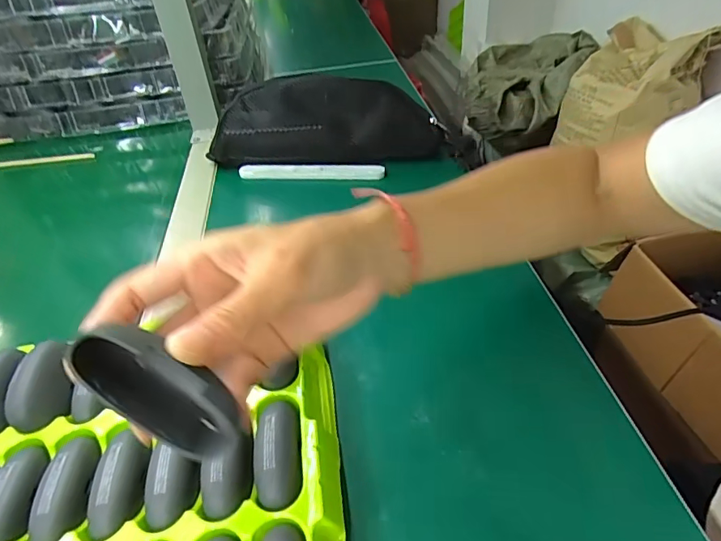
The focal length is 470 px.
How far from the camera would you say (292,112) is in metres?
0.553

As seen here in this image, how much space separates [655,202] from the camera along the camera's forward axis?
32.1cm

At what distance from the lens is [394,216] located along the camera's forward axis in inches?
10.37

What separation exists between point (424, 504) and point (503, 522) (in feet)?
0.144

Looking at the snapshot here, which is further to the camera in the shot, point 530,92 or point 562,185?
point 530,92

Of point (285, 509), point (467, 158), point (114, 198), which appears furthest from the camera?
point (114, 198)

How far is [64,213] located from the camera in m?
0.782

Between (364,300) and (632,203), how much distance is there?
20.7cm

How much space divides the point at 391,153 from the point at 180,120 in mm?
360

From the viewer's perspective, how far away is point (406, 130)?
21.81 inches

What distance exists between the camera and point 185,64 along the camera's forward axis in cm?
63.0

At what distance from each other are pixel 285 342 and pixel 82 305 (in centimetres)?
75.2

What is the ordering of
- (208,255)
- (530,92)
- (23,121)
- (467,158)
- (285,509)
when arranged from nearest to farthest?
(208,255) → (285,509) → (467,158) → (23,121) → (530,92)

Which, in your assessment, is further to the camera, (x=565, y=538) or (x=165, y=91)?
(x=165, y=91)

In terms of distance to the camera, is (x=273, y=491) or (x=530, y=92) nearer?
(x=273, y=491)

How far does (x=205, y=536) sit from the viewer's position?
0.791 ft

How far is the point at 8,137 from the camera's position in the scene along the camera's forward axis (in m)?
0.686

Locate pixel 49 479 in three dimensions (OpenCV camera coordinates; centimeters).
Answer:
(-17.3, 11.7, 26.4)

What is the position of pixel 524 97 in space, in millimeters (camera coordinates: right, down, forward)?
(482, -508, 1390)

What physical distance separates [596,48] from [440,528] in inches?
55.89

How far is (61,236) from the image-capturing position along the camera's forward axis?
79.4cm

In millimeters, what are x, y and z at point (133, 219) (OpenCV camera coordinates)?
(-395, -88, 823)

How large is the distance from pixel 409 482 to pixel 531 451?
8.3cm
